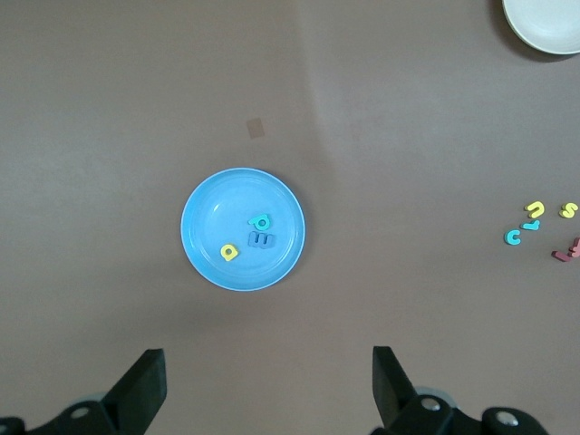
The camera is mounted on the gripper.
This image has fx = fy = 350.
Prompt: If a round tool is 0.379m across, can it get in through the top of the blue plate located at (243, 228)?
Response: No

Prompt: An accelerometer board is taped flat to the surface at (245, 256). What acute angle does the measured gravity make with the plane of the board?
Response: 88 deg

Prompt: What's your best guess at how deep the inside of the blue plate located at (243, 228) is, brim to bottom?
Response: 0.017m

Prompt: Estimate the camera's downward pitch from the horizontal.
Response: 84 deg

